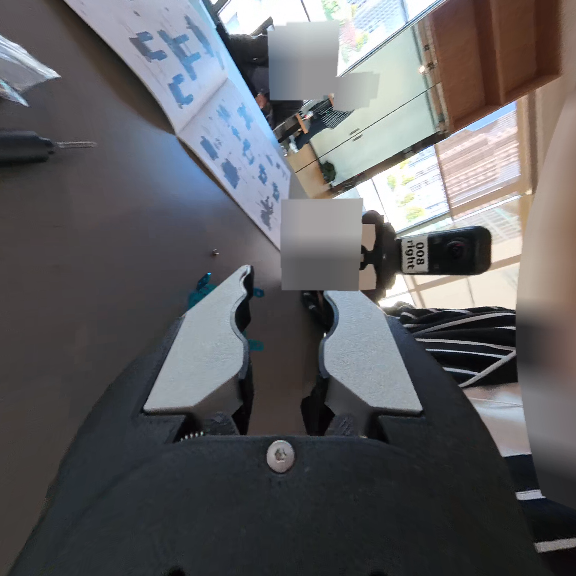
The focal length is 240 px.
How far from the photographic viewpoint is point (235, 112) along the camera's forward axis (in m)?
0.419

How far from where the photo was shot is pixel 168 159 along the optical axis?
241 millimetres

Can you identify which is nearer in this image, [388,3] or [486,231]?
[486,231]

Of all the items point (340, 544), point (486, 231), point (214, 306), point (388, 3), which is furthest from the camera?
point (388, 3)

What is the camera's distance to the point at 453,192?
126.15 inches

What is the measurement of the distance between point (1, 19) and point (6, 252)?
0.163m

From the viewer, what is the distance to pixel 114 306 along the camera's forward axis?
0.510 feet

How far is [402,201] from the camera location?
11.339 feet

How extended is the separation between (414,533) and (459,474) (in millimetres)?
18

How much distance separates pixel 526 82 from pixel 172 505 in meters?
3.700

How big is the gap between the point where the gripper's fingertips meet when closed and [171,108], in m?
0.242

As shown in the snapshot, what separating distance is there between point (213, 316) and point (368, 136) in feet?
12.374

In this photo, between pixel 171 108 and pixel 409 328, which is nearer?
pixel 171 108

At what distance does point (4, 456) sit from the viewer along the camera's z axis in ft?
0.330

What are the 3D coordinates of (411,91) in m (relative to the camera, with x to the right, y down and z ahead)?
(1.373, -2.181, 2.680)

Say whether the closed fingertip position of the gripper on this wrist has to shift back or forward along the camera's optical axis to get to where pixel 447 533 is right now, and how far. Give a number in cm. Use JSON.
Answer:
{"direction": "back", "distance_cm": 11.2}

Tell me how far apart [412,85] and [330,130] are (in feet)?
3.501

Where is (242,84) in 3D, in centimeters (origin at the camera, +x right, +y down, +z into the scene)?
(-9.4, -41.8, 49.5)

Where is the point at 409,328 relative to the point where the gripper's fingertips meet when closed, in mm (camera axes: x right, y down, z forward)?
(209, 85, 262)

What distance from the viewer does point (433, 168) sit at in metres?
3.109

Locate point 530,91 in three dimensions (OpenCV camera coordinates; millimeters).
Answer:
(2170, -1757, 2159)

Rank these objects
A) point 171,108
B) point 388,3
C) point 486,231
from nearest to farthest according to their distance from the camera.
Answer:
point 486,231 → point 171,108 → point 388,3

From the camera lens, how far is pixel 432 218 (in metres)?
3.512

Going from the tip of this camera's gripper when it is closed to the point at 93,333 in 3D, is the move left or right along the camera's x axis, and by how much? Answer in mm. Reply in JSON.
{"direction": "left", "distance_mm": 113}

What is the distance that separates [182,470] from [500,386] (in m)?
0.351

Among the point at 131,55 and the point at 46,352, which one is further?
the point at 131,55

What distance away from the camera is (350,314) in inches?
3.69
